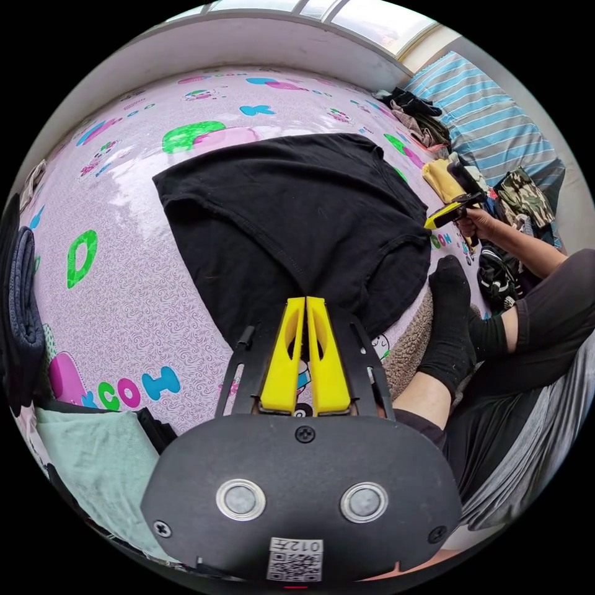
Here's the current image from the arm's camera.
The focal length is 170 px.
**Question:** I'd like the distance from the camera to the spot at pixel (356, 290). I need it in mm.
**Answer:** 221 millimetres

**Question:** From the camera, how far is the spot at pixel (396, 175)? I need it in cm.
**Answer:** 32.3 centimetres

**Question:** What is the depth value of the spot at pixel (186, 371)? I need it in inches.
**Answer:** 6.0 inches

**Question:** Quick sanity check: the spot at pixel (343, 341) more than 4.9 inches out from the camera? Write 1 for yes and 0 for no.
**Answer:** 0

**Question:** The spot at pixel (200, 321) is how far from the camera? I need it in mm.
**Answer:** 164 millimetres

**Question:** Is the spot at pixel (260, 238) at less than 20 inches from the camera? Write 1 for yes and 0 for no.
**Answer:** 1

